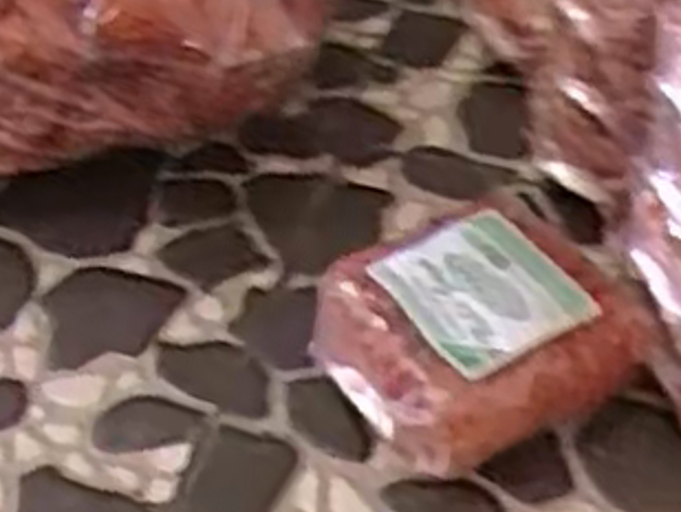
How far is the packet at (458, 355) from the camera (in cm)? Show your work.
Endpoints: (342, 394), (605, 271)
Actual size ≈ 16.0 cm
Size in the image = √((605 - 342)² + (394 - 271)²) = 290 px
Focal length ≈ 1470 px
Distance from the camera = focal length × actual size / size in the image = 1470 × 16.0 / 290 = 81.1 cm
